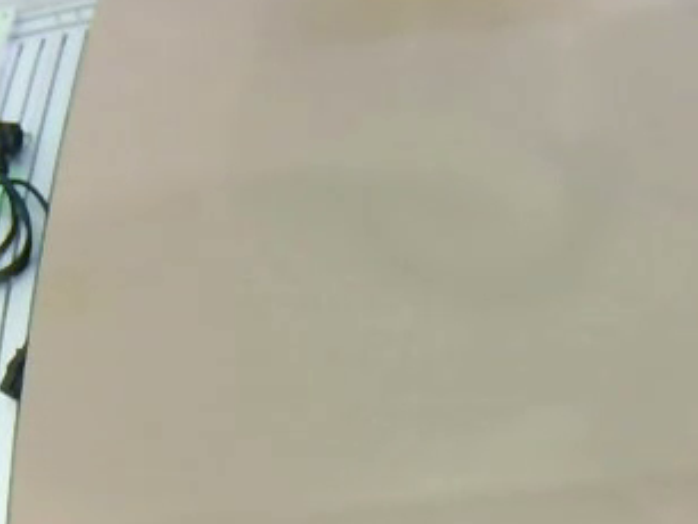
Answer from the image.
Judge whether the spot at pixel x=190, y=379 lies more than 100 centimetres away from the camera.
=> no
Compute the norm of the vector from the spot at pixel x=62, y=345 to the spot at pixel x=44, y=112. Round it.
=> About 41 centimetres, straight-line.
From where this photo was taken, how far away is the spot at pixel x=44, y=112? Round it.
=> 88 centimetres from the camera.
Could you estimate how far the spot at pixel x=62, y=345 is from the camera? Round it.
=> It's about 57 centimetres away.
